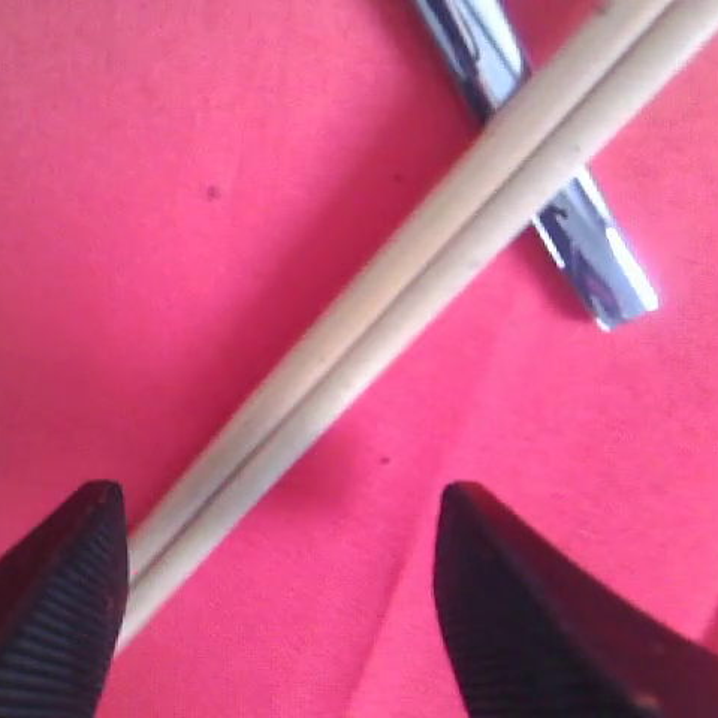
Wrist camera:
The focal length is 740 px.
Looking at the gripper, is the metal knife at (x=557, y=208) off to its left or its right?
right
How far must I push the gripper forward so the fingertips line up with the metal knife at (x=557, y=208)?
0.013 meters
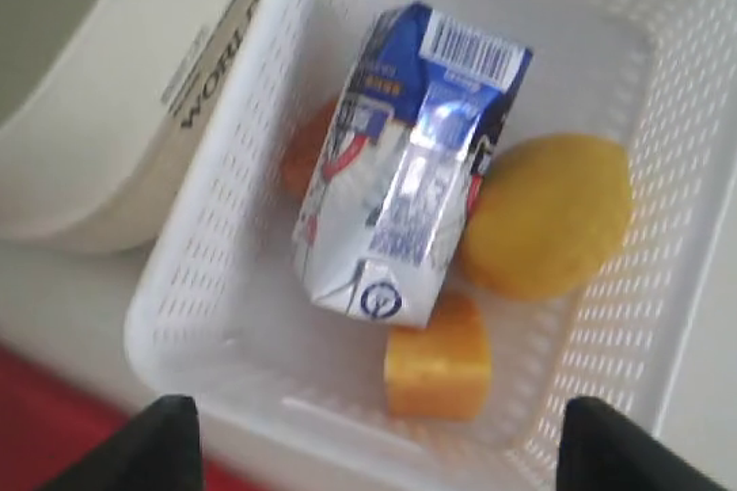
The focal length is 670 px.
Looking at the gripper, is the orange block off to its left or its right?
right
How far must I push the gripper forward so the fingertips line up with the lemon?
0.113 meters
